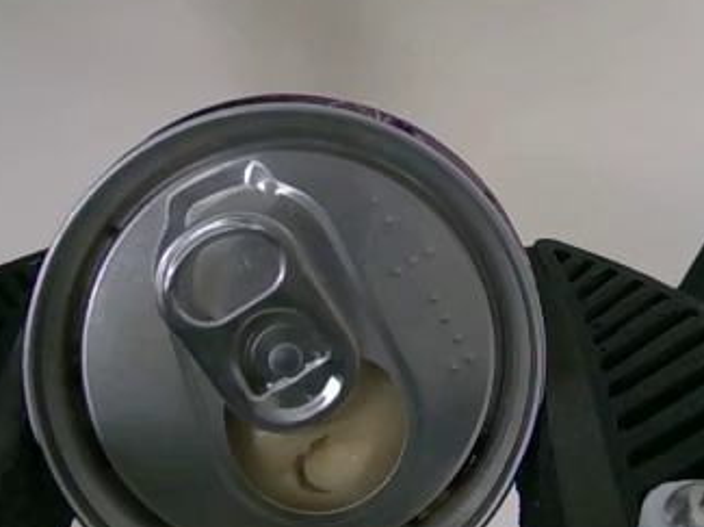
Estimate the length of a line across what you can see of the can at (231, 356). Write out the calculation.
Actual span: about 5.5 cm
Opposite edges: (24, 356), (542, 356)
Span in the image = 542 - 24 = 518 px
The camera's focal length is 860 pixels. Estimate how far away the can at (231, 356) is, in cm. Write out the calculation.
Distance = focal length * actual span / span in the image = 860 * 5.5 / 518 = 9.1 cm
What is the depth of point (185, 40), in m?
0.35
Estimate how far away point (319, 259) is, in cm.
8.9
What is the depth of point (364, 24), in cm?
36.1
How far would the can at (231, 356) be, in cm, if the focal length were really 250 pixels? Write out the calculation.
Distance = focal length * actual span / span in the image = 250 * 5.5 / 518 = 2.7 cm
